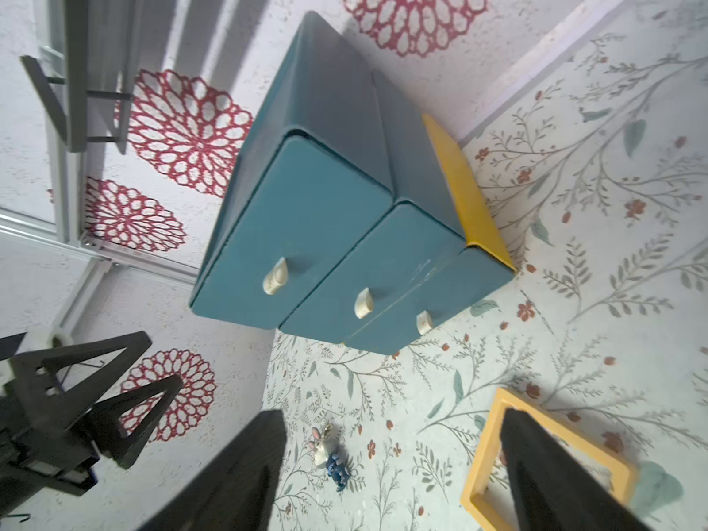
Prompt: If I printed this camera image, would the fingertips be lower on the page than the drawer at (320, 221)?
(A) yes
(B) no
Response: A

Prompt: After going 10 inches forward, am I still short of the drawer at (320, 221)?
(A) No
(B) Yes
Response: A

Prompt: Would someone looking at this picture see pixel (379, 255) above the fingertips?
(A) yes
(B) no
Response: A

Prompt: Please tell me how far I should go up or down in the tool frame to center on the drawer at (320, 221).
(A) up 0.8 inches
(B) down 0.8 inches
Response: A

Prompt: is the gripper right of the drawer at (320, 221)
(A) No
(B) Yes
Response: B

